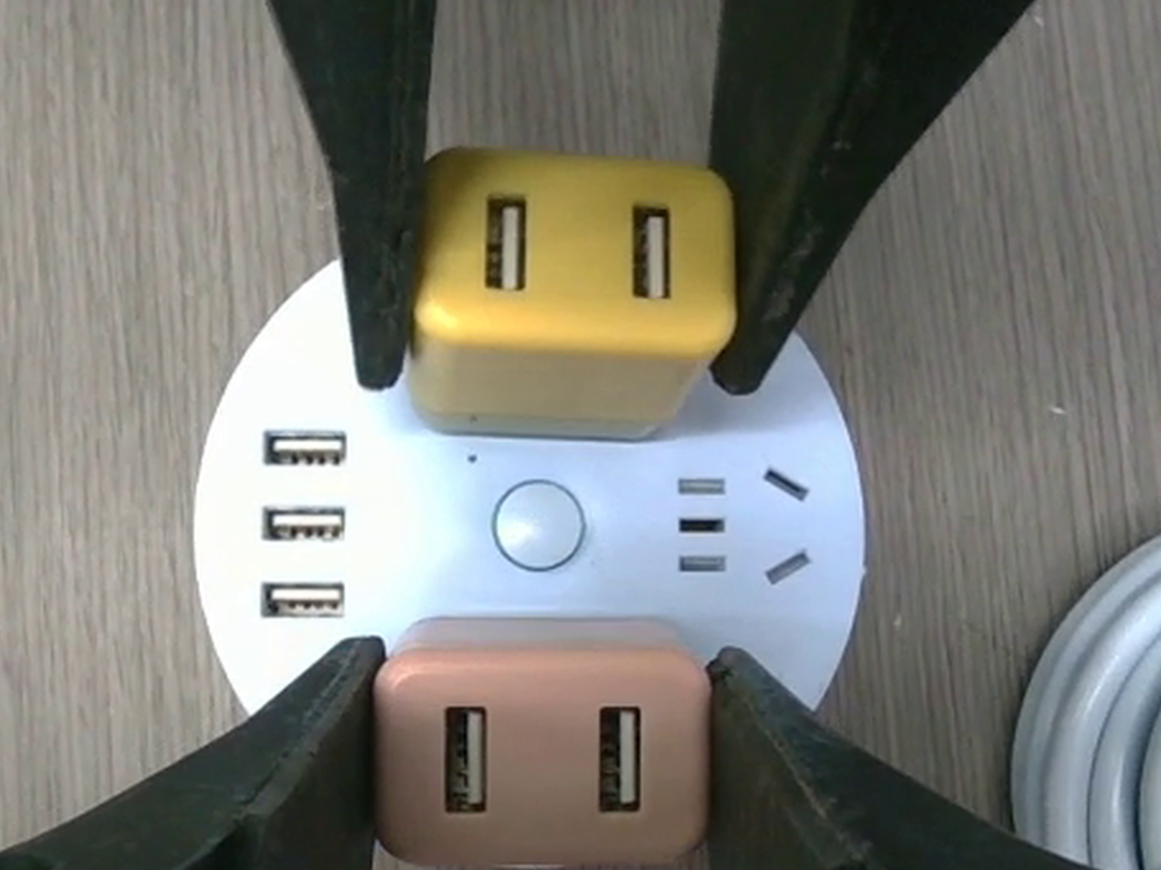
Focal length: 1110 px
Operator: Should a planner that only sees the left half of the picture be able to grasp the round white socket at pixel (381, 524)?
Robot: yes
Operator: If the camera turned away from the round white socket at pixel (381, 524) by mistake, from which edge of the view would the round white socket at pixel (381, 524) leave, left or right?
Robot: left
